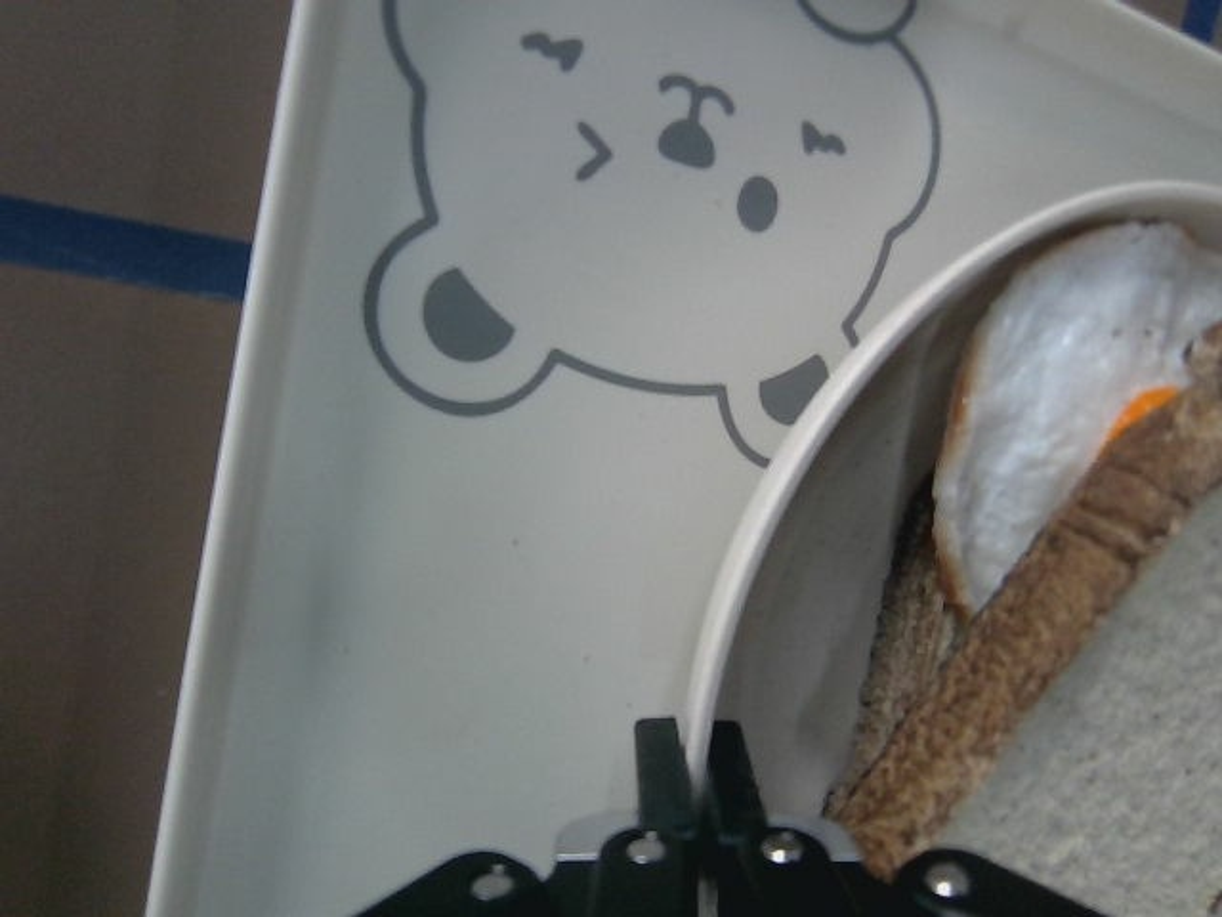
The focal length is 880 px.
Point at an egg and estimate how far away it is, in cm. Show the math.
Position in the image: (1075, 352)
Edges: (935, 509), (1185, 235)
Apparent size = sqrt((1185 - 935)**2 + (509 - 235)**2) = 371 px
True size ~ 6.1 cm
Depth = focal length * true size / apparent size = 880 * 6.1 / 371 = 14.5 cm
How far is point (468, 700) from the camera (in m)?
0.171
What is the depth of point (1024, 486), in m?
0.149
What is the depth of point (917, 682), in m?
0.164
